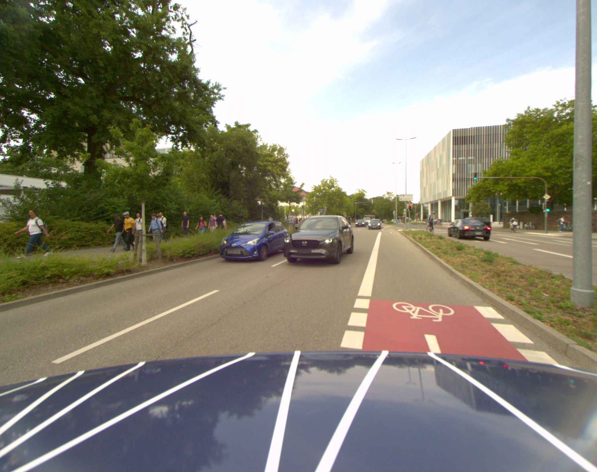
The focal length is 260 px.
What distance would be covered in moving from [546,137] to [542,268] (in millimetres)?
32843

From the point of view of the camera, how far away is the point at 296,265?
958 centimetres

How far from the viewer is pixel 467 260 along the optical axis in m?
8.94

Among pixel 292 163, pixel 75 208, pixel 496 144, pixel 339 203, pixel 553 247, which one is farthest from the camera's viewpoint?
pixel 496 144

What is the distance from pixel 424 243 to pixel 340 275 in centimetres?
885

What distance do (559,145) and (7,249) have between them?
47689mm

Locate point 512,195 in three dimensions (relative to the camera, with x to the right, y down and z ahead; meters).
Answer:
(25.79, -4.96, 31.20)

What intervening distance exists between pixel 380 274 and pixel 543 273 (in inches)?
187

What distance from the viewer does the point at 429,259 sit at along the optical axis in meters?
9.75

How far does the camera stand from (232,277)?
7624 millimetres

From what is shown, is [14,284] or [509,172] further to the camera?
[509,172]

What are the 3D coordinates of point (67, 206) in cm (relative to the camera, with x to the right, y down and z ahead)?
(-1175, -152, 1304)

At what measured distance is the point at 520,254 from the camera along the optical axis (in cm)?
1153

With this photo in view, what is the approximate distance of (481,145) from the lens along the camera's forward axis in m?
73.6

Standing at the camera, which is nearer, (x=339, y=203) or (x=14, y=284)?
(x=14, y=284)

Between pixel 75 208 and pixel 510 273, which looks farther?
pixel 75 208

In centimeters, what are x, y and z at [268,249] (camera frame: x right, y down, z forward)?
(-119, 51, 995)

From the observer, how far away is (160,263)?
8808 millimetres

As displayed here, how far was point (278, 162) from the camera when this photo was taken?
3053 cm

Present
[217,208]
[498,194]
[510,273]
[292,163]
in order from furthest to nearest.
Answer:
1. [498,194]
2. [292,163]
3. [217,208]
4. [510,273]

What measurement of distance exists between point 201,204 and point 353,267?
16.3 metres

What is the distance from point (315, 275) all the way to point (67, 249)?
11131 mm

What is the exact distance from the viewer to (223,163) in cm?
2391
